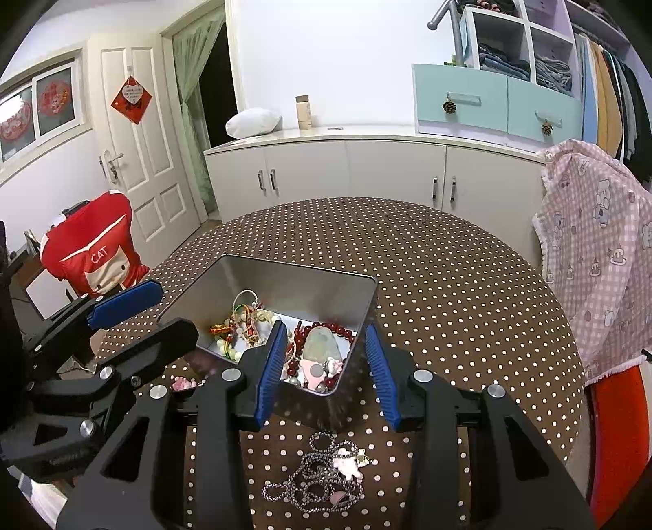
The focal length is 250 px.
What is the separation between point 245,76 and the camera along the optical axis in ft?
4.00

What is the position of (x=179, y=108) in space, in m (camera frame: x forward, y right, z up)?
(1.623, -1.286, 1.386)

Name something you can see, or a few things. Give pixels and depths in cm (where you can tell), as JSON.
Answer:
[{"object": "beaded silver chain", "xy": [322, 476]}, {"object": "rectangular metal jewelry tin", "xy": [293, 281], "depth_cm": 20.1}, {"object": "brown polka-dot tablecloth", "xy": [448, 285], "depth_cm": 24.7}]

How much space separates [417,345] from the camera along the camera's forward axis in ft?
0.63

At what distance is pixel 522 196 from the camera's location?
2.255 feet

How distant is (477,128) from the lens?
70.8 cm

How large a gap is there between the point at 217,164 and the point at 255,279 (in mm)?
1151

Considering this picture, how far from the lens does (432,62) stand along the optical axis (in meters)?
0.85

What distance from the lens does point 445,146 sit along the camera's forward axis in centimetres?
72.5

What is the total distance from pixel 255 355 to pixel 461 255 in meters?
0.28

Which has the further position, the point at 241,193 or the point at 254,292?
the point at 241,193

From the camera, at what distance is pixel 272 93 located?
1.25 meters

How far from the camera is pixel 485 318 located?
20.2cm

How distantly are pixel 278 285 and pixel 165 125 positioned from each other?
7.177 feet

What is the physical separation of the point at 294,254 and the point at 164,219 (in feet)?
6.32

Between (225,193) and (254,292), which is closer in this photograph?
(254,292)

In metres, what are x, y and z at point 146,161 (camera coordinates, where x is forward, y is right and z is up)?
(1.434, -1.352, 0.789)

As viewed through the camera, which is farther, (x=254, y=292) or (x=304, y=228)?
(x=304, y=228)
